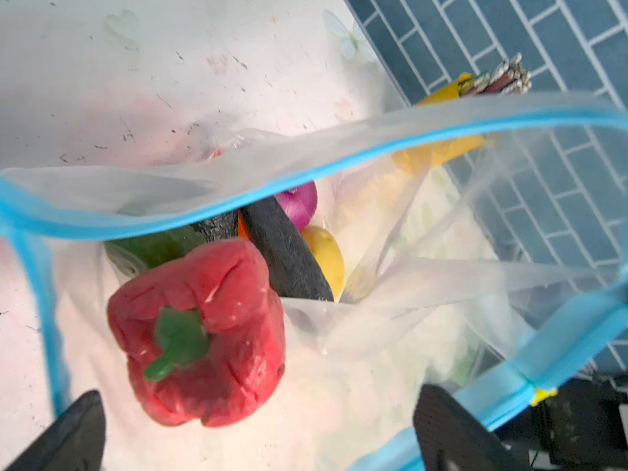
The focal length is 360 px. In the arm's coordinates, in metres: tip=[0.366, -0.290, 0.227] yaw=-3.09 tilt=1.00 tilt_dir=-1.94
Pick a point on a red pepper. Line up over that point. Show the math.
Red pepper: pixel (214, 355)
Spot straight below the gripper: (191, 394)
Offset right in the picture ≈ 0.006 m
Offset up in the picture ≈ 0.012 m
Picture right, in the arm's axes = (cos(yaw), sin(yaw)) = (cos(-3.09), sin(-3.09)) = (-0.999, -0.052)
Picture up, in the arm's axes = (-sin(yaw), cos(yaw)) = (0.052, -0.999)
Move = offset right · picture right + offset up · picture up = 0.006 · (-0.999, -0.052) + 0.012 · (0.052, -0.999) = (-0.005, -0.012) m
New position = tip + move = (0.366, -0.290) + (-0.005, -0.012) = (0.361, -0.302) m
Length of the move = √((-0.005)² + (-0.012)²) = 0.013 m
Lined up before moving (within 0.02 m)? 0.013 < 0.02, so yes
